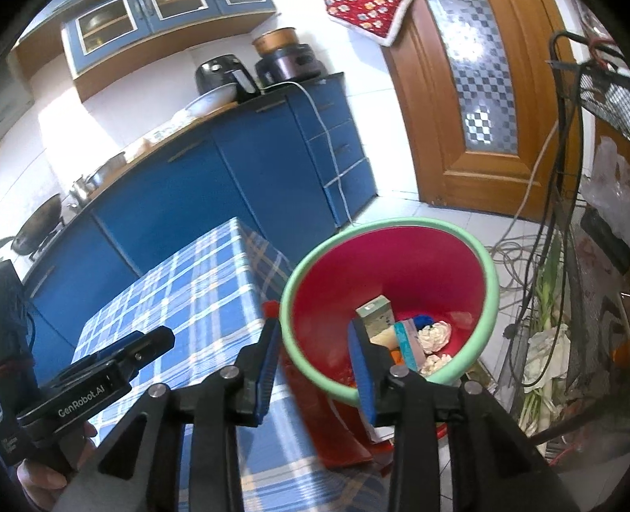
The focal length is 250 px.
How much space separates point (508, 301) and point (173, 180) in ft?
3.959

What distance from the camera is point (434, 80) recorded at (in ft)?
2.433

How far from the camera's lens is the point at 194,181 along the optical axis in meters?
0.728

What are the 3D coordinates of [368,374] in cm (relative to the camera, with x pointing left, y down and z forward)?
(-1.9, 4.2, 7.9)

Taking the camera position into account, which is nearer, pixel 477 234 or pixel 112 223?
pixel 112 223

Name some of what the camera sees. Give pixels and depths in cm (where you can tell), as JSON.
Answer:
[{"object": "blue scrap", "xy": [423, 319], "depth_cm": 41.8}, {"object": "small carton", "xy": [376, 315], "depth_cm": 41.4}, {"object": "black wire rack", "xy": [576, 237]}, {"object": "bin", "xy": [418, 269], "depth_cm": 36.2}]

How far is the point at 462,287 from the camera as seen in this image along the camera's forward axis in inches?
11.75

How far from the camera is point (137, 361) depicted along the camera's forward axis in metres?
0.119

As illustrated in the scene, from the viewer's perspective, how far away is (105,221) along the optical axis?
542 millimetres

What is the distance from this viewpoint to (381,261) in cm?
37.5

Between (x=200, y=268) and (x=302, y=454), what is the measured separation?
1.135ft

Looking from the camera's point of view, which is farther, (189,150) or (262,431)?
(189,150)

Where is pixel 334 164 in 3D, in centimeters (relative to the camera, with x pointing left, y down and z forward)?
(-9.8, -45.5, 117.3)

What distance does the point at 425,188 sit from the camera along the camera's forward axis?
115.6cm

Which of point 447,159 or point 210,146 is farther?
point 447,159

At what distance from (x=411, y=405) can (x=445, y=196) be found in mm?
1267

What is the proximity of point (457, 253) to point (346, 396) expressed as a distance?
21.5cm

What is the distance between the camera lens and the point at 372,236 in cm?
35.0
